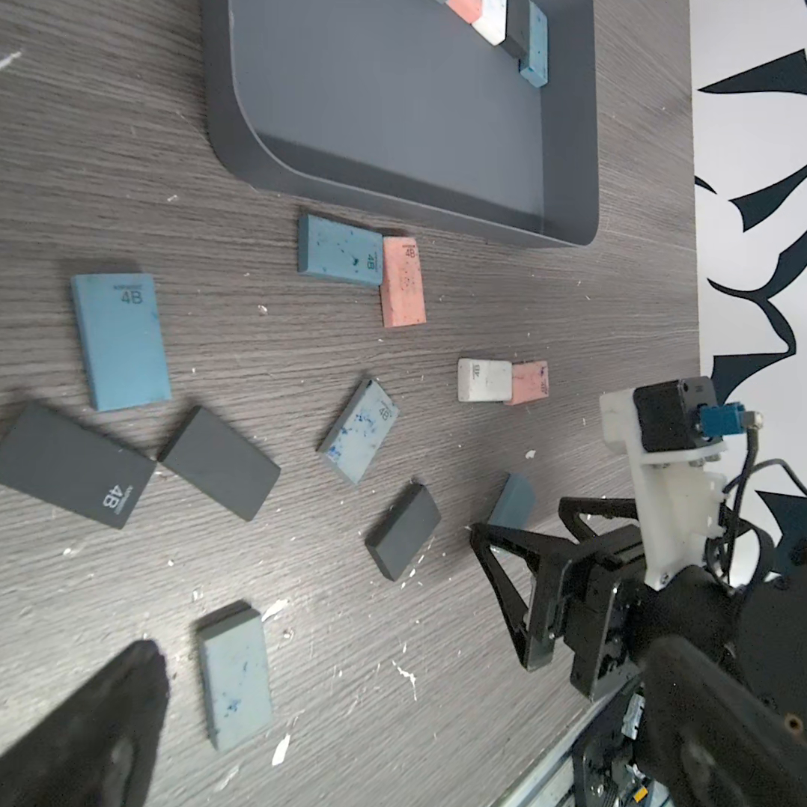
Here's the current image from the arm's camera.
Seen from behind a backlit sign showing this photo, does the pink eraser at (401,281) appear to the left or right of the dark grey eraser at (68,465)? Left.
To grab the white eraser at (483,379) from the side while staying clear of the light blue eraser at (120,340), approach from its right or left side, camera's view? Right.
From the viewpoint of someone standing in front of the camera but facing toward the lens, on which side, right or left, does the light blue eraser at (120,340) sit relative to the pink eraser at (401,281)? Right.
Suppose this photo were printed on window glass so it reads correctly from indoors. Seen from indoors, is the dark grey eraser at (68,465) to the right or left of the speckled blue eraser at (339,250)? Left.
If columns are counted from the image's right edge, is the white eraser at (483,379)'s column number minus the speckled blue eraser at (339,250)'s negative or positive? Negative.
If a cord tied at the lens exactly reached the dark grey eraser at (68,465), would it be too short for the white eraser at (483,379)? Yes.
